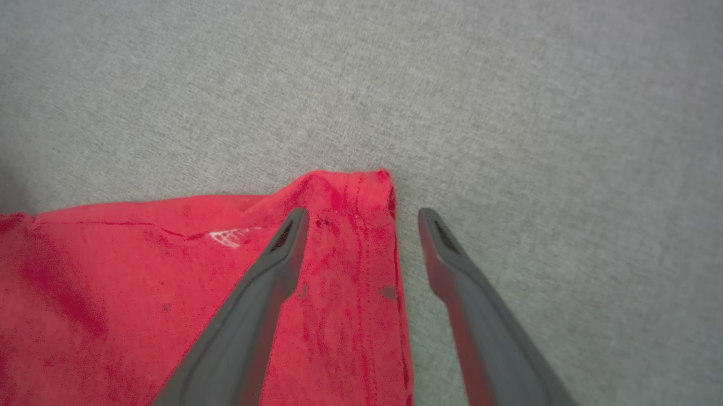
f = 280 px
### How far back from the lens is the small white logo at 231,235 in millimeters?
130 mm

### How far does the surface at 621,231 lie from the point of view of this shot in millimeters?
119 mm

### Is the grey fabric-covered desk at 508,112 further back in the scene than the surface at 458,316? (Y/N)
Y

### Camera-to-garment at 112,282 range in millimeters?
134 mm

